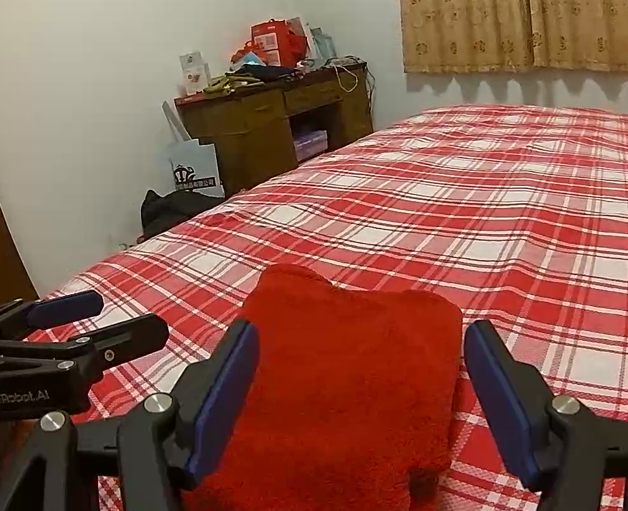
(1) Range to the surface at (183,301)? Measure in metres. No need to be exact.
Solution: 0.5 m
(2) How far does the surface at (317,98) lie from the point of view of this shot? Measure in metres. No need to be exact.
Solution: 2.2 m
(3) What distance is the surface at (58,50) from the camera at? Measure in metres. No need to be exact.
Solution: 1.5 m
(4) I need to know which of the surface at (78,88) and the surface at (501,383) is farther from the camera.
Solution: the surface at (78,88)
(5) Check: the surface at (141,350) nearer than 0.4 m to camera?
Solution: yes
